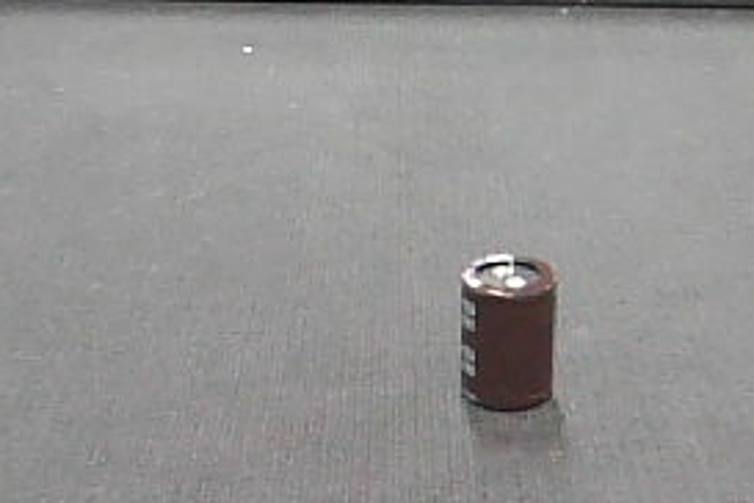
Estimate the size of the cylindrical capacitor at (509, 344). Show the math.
Actual size: about 5.1 cm
Endpoints: (509, 255), (509, 413)
Size in the image = 413 - 255 = 158 px
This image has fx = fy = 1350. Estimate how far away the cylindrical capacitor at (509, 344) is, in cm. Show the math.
Depth = focal length * actual size / size in the image = 1350 * 5.1 / 158 = 43.6 cm
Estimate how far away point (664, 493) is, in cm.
39.5
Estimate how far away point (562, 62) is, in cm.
76.8
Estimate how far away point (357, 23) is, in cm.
82.7
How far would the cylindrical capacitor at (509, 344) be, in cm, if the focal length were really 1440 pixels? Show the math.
Depth = focal length * actual size / size in the image = 1440 * 5.1 / 158 = 46.5 cm
